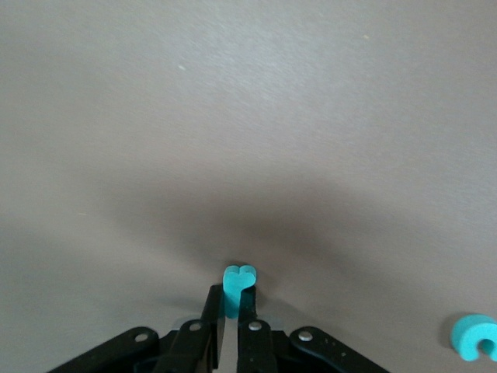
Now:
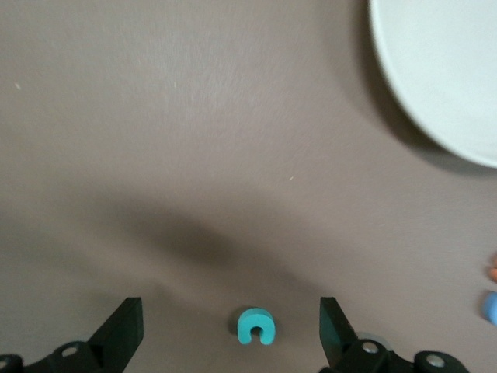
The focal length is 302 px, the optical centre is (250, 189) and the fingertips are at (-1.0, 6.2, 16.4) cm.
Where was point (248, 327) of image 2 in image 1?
[471, 341]
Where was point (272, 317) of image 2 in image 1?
out of view
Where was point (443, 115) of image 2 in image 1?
out of view
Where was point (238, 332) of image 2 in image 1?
[459, 348]
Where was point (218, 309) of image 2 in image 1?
[420, 319]
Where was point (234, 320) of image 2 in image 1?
[446, 332]
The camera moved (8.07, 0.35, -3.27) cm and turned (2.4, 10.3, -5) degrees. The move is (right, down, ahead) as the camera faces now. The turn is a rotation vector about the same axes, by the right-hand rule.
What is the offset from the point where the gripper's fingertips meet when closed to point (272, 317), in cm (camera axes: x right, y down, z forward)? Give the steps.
In image 1: out of view, so can't triangulate
Depth by eye ≈ 19.8 cm
Right of the camera = (x - centre x) × depth / focal length = (272 - 250) × 19.8 / 302 = 1.4 cm
Down from the camera = (y - centre y) × depth / focal length = (317 - 189) × 19.8 / 302 = 8.4 cm
From the fingertips = (right, down, depth) - fingertips = (1.4, 8.4, 19.8) - (-1.0, 6.2, 16.4) = (2.4, 2.2, 3.4) cm
Between the fingers? no
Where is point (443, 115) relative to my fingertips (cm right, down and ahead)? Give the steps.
In image 1: out of view, so can't triangulate
Depth by eye ≈ 18.2 cm
Right of the camera = (x - centre x) × depth / focal length = (443 - 250) × 18.2 / 302 = 11.6 cm
Down from the camera = (y - centre y) × depth / focal length = (115 - 189) × 18.2 / 302 = -4.5 cm
From the fingertips = (right, down, depth) - fingertips = (11.6, -4.5, 18.2) - (-1.0, 6.2, 16.4) = (12.6, -10.7, 1.8) cm
Between the fingers? no
